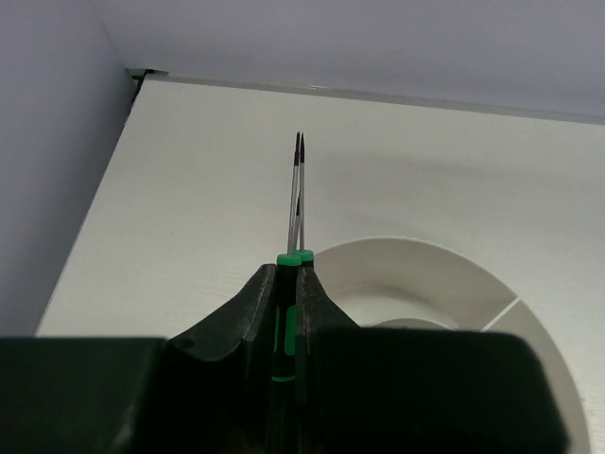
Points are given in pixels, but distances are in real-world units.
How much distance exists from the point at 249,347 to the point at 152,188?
254 mm

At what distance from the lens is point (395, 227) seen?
284 mm

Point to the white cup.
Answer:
[425, 274]

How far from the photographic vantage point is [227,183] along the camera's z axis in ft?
1.00

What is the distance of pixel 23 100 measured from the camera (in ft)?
0.89

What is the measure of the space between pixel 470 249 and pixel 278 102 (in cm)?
20.9

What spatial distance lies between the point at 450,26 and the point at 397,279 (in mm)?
210

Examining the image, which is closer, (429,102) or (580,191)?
(580,191)

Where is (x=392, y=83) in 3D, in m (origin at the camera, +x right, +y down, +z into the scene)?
(0.088, -0.140, 0.345)

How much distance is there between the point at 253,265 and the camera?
273 millimetres

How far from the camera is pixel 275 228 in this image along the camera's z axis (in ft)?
0.94

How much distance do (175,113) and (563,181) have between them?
33.9 cm

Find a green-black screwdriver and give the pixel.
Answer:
(284, 322)

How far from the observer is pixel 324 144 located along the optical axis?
0.32 meters

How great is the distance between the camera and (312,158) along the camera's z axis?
313 mm

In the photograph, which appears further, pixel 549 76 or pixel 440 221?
pixel 549 76

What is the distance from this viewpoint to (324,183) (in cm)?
30.2

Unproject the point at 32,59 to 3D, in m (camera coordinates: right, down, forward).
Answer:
(-0.200, -0.130, 0.274)
